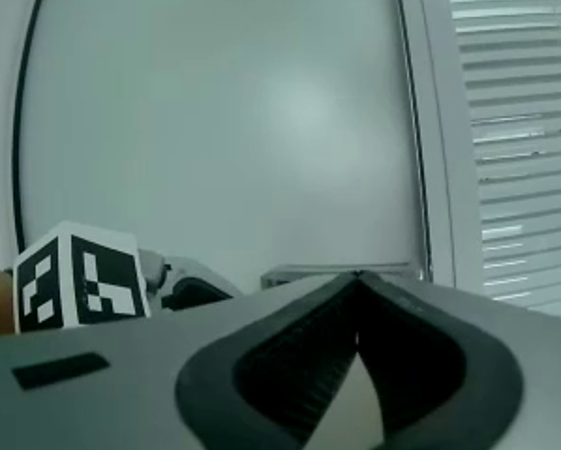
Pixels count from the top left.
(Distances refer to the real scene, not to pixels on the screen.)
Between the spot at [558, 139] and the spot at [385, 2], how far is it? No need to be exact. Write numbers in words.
Twenty-five centimetres
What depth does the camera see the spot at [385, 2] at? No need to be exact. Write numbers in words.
Twenty-three centimetres
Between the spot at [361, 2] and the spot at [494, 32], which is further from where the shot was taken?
The spot at [361, 2]
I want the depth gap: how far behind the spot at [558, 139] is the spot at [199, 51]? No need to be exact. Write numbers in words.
Fifteen centimetres
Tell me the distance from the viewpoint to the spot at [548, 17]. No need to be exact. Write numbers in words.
Sixteen centimetres
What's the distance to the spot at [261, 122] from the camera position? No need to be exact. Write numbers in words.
Thirty-three centimetres
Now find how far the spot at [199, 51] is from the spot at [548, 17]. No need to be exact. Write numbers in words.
Forty-five centimetres
